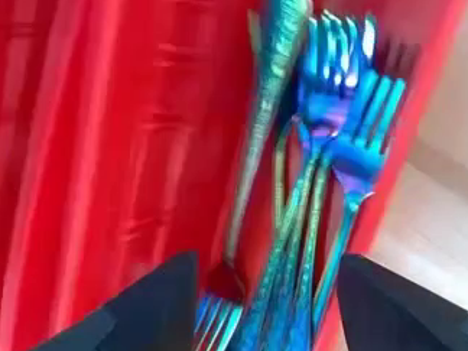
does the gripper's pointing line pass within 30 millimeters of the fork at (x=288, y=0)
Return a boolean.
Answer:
False
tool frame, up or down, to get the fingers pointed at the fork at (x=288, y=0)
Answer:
Up
